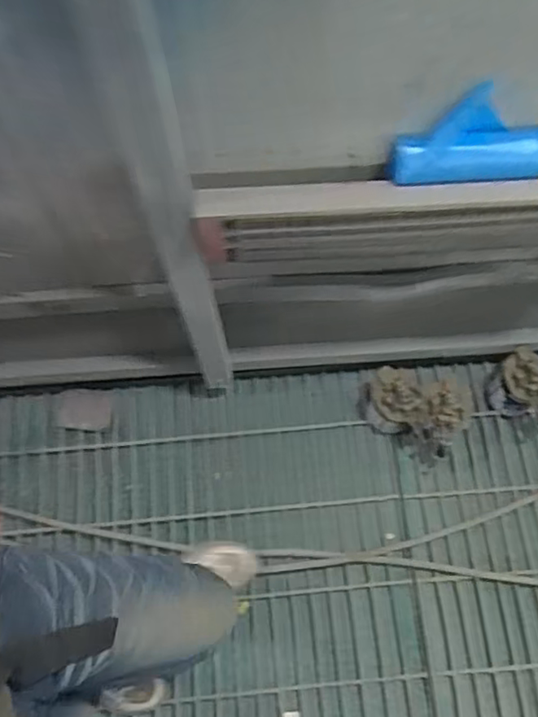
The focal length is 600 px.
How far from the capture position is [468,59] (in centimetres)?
65.4

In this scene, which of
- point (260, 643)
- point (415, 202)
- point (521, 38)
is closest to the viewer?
point (521, 38)

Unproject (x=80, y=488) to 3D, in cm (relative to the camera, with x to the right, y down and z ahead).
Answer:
(-45.6, 31.6, 146.1)

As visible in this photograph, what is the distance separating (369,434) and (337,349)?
9.25 inches

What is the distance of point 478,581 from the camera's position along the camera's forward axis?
1342 millimetres

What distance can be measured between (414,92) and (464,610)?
1.103 m

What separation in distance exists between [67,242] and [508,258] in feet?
2.487

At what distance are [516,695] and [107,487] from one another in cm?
101.9

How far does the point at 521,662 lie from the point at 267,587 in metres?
0.568

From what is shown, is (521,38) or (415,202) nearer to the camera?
(521,38)

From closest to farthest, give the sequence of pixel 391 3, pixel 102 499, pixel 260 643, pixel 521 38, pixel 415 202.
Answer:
pixel 391 3 < pixel 521 38 < pixel 415 202 < pixel 260 643 < pixel 102 499

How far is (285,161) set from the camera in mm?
783

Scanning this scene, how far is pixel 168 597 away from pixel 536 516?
1.023 meters

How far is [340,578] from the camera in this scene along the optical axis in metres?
1.346

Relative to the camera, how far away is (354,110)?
2.491 feet

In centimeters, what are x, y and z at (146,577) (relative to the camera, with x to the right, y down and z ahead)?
(-14.3, 25.6, 70.2)

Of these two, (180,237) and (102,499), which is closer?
(180,237)

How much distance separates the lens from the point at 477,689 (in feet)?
4.129

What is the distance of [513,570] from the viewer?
134.8cm

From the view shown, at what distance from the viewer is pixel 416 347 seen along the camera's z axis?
1392mm

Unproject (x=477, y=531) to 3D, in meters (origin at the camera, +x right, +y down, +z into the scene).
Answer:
(0.484, 0.400, 1.376)

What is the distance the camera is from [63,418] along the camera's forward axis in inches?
58.28

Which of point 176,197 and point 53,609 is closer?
point 53,609
